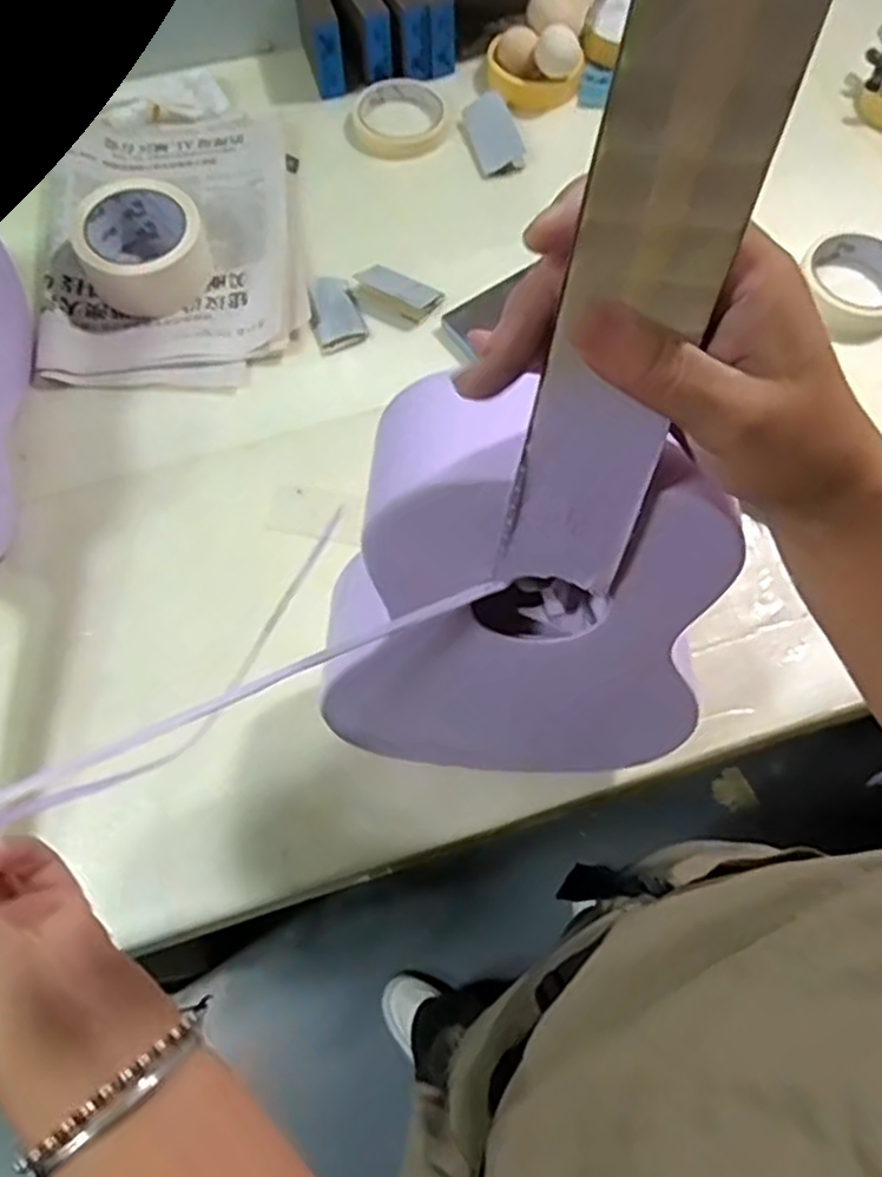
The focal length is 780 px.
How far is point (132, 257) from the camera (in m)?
0.619
